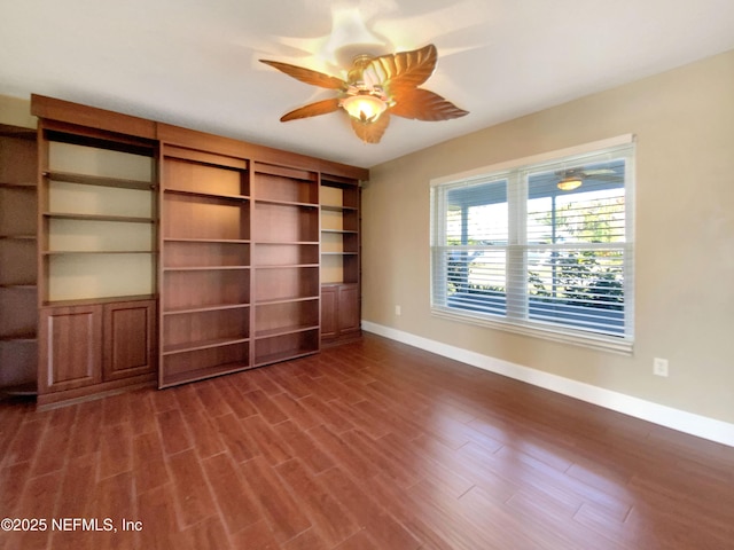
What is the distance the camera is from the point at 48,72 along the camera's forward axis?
85.4 inches

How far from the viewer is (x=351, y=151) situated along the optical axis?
3.84m

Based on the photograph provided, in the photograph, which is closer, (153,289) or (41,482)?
(41,482)

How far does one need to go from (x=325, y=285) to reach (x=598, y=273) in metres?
2.88

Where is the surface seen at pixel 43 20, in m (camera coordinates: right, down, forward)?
(-1.77, -1.39, 1.70)

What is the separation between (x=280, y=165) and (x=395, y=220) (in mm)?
1605

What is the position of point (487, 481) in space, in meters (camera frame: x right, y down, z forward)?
(0.64, 1.09, 1.64)

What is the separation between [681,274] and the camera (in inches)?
82.7

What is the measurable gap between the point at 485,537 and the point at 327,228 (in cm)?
367

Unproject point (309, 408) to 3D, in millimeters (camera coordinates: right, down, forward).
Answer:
(-453, 1044, 2432)

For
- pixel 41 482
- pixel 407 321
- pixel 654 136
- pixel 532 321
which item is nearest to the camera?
pixel 41 482

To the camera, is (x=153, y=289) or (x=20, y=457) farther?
(x=153, y=289)

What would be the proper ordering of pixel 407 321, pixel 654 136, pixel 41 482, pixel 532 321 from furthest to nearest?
pixel 407 321
pixel 532 321
pixel 654 136
pixel 41 482

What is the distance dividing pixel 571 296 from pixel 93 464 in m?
3.52

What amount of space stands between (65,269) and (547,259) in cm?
424

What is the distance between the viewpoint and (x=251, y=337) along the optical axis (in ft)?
10.7

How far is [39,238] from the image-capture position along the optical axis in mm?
2363

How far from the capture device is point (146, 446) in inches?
76.3

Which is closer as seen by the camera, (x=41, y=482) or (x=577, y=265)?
(x=41, y=482)

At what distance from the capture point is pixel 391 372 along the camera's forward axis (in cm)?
313

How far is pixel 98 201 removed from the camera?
2836 mm

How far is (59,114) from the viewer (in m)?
2.34

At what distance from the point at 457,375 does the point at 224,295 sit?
101 inches
